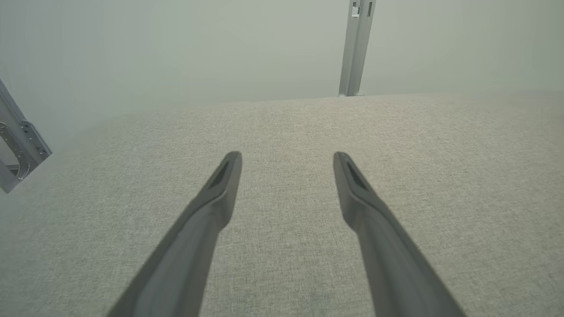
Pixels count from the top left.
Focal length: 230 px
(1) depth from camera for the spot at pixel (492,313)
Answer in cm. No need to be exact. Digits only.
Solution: 15
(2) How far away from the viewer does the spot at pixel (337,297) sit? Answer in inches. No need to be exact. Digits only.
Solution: 6
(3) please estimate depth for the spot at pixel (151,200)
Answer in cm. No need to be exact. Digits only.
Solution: 23
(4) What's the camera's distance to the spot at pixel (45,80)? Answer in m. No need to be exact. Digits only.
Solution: 0.60
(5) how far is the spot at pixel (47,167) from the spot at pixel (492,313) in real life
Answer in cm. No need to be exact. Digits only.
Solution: 49
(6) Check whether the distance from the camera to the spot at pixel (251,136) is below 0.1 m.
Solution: no
